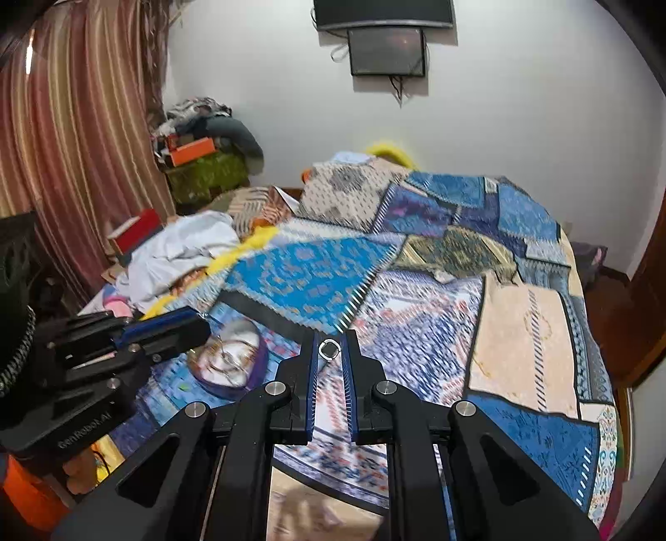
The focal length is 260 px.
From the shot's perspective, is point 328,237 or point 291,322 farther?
point 328,237

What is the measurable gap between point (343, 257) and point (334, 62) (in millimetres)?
1313

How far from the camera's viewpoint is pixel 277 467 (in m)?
0.15

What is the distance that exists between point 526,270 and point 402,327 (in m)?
0.34

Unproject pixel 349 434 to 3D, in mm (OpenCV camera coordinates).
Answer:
(20, 132, 185)

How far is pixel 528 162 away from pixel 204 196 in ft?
6.41

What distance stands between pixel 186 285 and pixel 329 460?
0.66 meters

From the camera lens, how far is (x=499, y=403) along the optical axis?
17.7 centimetres

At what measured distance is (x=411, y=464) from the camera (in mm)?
47

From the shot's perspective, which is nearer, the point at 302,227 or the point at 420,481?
the point at 420,481

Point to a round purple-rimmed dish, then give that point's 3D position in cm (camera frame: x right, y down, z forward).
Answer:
(233, 364), at (-10.2, 10.0, 26.4)

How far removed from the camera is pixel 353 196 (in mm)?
635

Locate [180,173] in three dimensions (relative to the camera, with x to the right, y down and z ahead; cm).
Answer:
(-93.2, -66.2, 138.8)

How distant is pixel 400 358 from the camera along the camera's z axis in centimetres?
23.3

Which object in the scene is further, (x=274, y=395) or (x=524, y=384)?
(x=524, y=384)

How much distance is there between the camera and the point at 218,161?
1431mm

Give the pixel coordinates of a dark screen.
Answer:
(386, 50)

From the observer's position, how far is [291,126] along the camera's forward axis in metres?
1.43

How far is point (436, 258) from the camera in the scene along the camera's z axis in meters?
0.44
